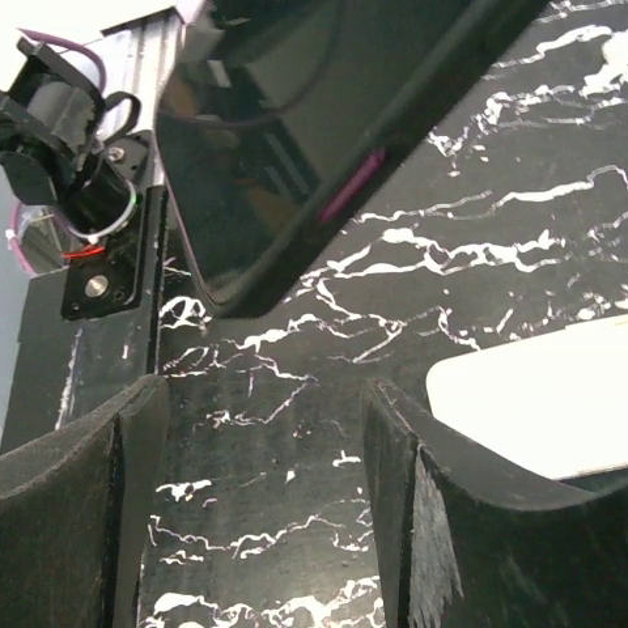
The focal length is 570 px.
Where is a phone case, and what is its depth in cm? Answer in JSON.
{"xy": [615, 393], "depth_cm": 29.9}
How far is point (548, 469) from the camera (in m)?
0.291
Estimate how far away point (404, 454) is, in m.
0.093
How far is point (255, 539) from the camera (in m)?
0.325
